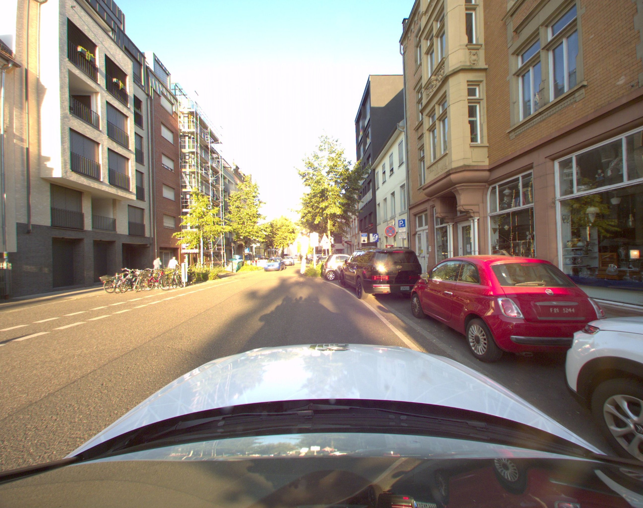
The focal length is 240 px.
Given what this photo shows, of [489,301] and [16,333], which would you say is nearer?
[489,301]

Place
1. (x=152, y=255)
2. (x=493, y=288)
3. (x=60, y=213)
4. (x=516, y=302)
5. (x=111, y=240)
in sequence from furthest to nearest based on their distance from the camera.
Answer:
(x=152, y=255), (x=111, y=240), (x=60, y=213), (x=493, y=288), (x=516, y=302)

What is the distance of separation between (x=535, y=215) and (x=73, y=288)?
2148 centimetres

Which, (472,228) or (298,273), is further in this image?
(298,273)

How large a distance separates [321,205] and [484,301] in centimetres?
1611

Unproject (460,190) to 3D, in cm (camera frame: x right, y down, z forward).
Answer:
(512, -234, 916)

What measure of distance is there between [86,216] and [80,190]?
150 cm

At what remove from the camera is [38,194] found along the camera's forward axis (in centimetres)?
1193

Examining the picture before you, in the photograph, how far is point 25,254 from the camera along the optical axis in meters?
11.3

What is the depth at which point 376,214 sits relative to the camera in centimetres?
2453

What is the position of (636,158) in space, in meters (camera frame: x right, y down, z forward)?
(6.77, -2.02, 5.24)

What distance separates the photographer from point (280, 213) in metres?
74.0

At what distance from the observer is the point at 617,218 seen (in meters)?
7.71

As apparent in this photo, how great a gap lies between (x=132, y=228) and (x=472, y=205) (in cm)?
2223

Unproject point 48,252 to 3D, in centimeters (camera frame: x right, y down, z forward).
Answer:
(-1419, -2, 1232)

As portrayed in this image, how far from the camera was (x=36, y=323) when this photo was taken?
20.9 feet

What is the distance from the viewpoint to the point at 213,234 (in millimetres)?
17574

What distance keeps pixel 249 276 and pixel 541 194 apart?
17843mm

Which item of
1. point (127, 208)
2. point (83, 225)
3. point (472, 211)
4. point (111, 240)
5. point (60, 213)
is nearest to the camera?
point (472, 211)

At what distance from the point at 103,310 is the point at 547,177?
13713mm

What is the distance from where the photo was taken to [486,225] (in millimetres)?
9193

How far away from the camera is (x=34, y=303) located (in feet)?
31.7

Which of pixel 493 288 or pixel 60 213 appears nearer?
pixel 493 288
